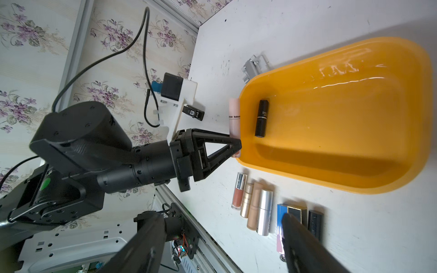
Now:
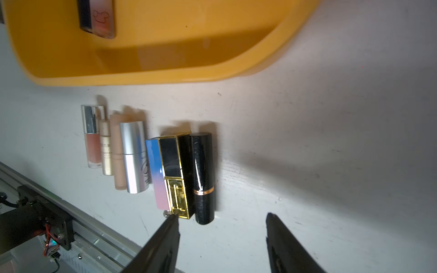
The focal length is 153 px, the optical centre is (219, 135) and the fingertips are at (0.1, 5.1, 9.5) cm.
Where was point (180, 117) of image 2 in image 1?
[299, 196]
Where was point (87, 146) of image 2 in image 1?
[234, 195]
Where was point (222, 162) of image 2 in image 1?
[329, 235]
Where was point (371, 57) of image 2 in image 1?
out of view
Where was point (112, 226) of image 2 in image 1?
[228, 253]
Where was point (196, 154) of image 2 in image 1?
[314, 225]
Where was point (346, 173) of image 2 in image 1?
out of view
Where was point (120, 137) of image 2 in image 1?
[259, 197]
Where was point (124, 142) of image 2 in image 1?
[261, 201]
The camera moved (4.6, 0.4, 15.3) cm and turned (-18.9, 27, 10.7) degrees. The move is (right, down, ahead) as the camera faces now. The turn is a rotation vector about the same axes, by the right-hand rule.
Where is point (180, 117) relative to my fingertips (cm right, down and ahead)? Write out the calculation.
Same point in image 1: (299, 196)
Lens distortion: small
Corrected for the turn = (299, 196) rotated by (18.9, -27, -10.7) degrees = (222, 131)
Shift in x = 222 − 180 = 42 px
Pixels from centre = 222 − 219 = 3 px
Depth = (focal length × move right − pixels from centre × move ahead) ÷ shift = (153 × 4.6 − 3 × 15.3) ÷ 42 = (703.8 − 45.9) ÷ 42 = 657.9 ÷ 42 = 15.7 cm
Right of the camera = (x − centre x) × depth ÷ focal length = (180 − 219) × 15.7 ÷ 153 = -4.0 cm
Down from the camera = (y − centre y) × depth ÷ focal length = (117 − 135) × 15.7 ÷ 153 = -1.8 cm
Offset = (right, down, depth) − fingertips = (-4.0, -1.8, 15.7) − (0.1, 5.1, 9.5) = (-4.1, -6.9, 6.2) cm
Between the fingers? no
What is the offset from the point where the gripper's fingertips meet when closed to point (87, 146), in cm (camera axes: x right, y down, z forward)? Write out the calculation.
Same point in image 1: (234, 195)
Lens distortion: small
Corrected for the turn = (234, 195) rotated by (18.9, -27, -10.7) degrees = (167, 146)
Shift in x = 167 − 87 = 80 px
Pixels from centre = 167 − 219 = -52 px
Depth = (focal length × move right − pixels from centre × move ahead) ÷ shift = (153 × 4.6 − (-52) × 15.3) ÷ 80 = (703.8 − (-795.6)) ÷ 80 = 1499.4 ÷ 80 = 18.7 cm
Right of the camera = (x − centre x) × depth ÷ focal length = (87 − 219) × 18.7 ÷ 153 = -16.1 cm
Down from the camera = (y − centre y) × depth ÷ focal length = (146 − 135) × 18.7 ÷ 153 = 1.3 cm
Offset = (right, down, depth) − fingertips = (-16.1, 1.3, 18.7) − (0.1, 5.1, 9.5) = (-16.2, -3.8, 9.2) cm
Between the fingers? no
